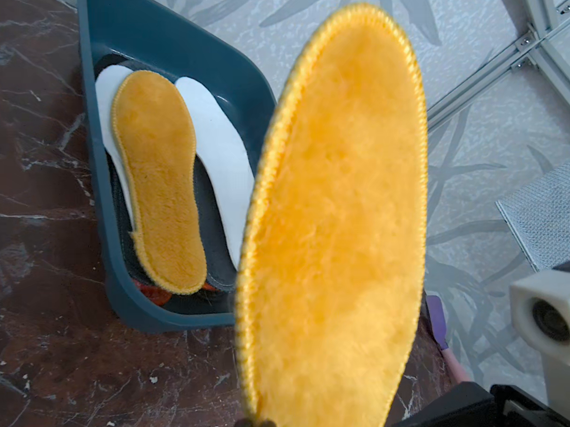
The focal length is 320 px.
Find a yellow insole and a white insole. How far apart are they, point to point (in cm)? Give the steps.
Yellow insole: at (151, 117), depth: about 30.4 cm
White insole: at (220, 145), depth: about 36.0 cm
Difference in the image plane: about 6.0 cm
Depth difference = 36.0 - 30.4 = 5.6 cm
Straight-line distance = sqrt(difference in the image plane^2 + depth difference^2) = sqrt(6.0^2 + 5.6^2) = 8.2 cm
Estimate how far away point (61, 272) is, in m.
0.251
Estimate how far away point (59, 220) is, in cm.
26.6
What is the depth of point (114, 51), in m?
0.366
